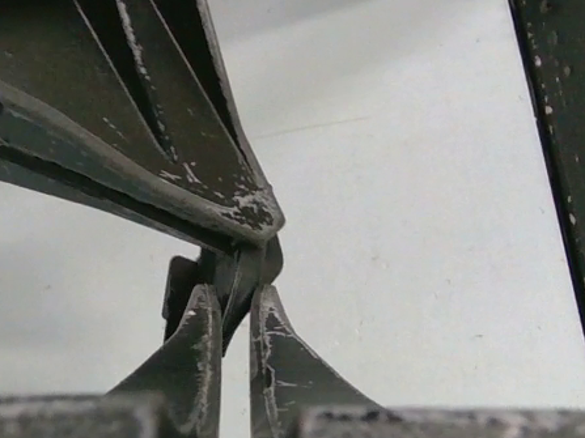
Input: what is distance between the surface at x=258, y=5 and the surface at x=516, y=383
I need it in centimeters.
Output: 31.5 cm
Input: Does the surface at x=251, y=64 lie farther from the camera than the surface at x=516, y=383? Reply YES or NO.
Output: YES
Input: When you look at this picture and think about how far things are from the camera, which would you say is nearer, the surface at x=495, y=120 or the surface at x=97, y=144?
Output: the surface at x=97, y=144
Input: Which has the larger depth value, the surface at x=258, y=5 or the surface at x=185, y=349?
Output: the surface at x=258, y=5
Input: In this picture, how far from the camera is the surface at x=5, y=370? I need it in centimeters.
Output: 39.6 cm
